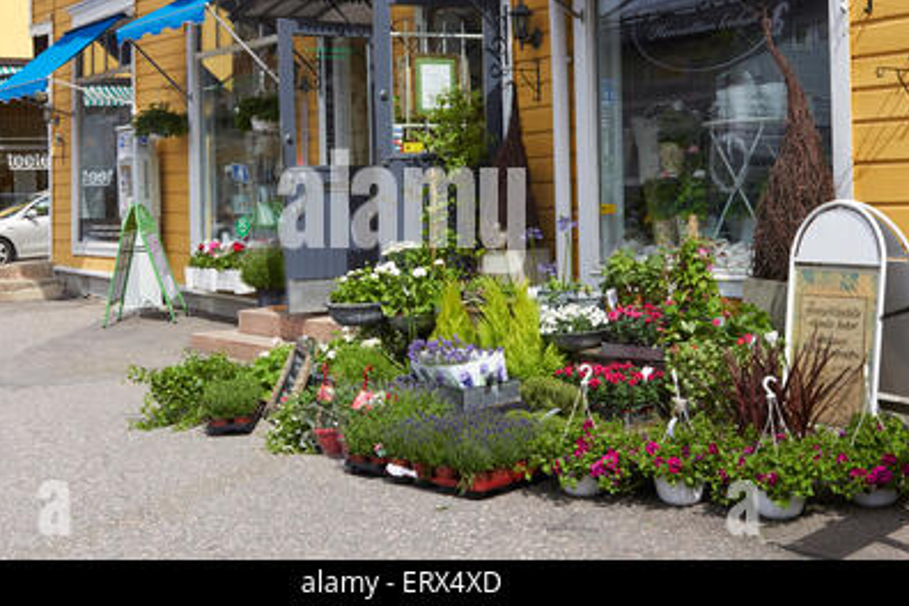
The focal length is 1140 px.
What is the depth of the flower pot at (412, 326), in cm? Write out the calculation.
Edge pixels: (390, 325), (435, 322)
Physical size ≈ 29.7 cm
Size in pixels = √((435 - 390)² + (325 - 322)²) = 45 px
Depth = focal length × physical size / size in pixels = 1140 × 29.7 / 45 = 752.4 cm
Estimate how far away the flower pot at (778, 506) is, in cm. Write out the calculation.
Edge pixels: (757, 503), (804, 510)
Physical size ≈ 19.8 cm
Size in pixels = √((804 - 757)² + (510 - 503)²) = 48 px
Depth = focal length × physical size / size in pixels = 1140 × 19.8 / 48 = 470.2 cm
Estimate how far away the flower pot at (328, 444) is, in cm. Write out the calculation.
Edge pixels: (330, 426), (330, 458)
Physical size ≈ 17.4 cm
Size in pixels = 458 - 426 = 32 px
Depth = focal length × physical size / size in pixels = 1140 × 17.4 / 32 = 619.9 cm
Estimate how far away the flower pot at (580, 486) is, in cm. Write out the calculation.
Edge pixels: (563, 491), (598, 483)
Physical size ≈ 16.5 cm
Size in pixels = √((598 - 563)² + (491 - 483)²) = 36 px
Depth = focal length × physical size / size in pixels = 1140 × 16.5 / 36 = 522.5 cm
